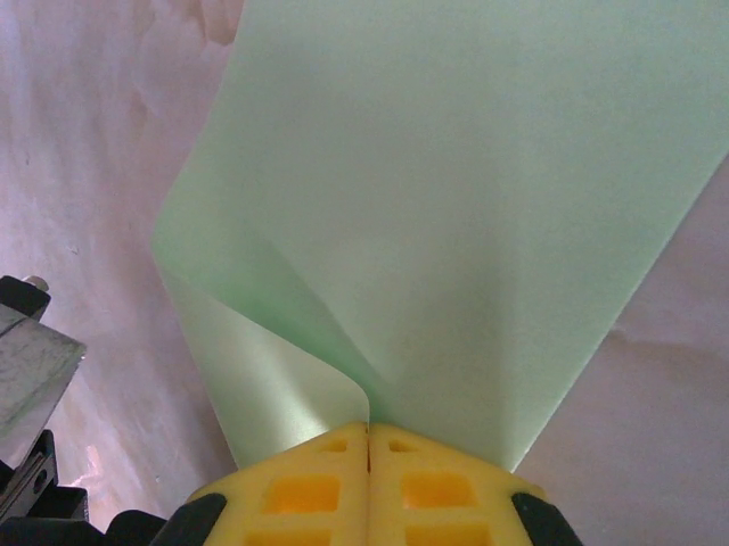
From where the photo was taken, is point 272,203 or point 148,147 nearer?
point 272,203

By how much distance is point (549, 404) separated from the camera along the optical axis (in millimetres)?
72

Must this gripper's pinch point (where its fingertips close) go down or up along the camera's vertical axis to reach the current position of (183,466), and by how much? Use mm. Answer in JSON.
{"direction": "down", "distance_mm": 26}

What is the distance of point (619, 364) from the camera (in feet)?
0.213

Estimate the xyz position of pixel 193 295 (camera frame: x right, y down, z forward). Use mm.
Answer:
(-49, 5, 127)

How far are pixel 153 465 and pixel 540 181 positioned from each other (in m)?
0.158

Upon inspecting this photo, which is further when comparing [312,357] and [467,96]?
[312,357]

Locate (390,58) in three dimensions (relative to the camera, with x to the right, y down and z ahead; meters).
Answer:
(0.005, -0.041, 0.082)

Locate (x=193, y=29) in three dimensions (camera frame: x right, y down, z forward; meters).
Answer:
(-0.045, -0.066, 0.117)

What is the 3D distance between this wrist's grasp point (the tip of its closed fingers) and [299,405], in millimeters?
20

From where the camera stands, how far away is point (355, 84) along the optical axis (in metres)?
0.088

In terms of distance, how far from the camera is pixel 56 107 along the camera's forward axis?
174 mm

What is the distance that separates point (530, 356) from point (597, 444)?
1.6 cm

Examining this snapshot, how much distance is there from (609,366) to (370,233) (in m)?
0.047

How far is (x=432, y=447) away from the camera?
0.078 metres

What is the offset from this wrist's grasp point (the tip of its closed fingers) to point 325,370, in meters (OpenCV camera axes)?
(-0.009, -0.015, 0.005)

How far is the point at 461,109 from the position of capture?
7.5cm

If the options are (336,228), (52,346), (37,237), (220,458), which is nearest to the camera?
(52,346)

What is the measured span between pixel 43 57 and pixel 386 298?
0.602 feet

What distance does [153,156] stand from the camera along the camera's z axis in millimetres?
135

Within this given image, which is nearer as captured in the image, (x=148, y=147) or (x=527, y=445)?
(x=527, y=445)

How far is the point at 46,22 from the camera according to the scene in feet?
0.561

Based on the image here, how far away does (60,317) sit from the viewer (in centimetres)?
19.5

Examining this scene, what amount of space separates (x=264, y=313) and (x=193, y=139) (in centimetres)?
5.4

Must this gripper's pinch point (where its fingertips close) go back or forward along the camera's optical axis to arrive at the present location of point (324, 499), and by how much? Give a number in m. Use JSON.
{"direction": "back", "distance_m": 0.022}

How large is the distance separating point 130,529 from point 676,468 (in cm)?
11.2

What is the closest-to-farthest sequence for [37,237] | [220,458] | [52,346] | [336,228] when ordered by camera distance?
[52,346] → [336,228] → [220,458] → [37,237]
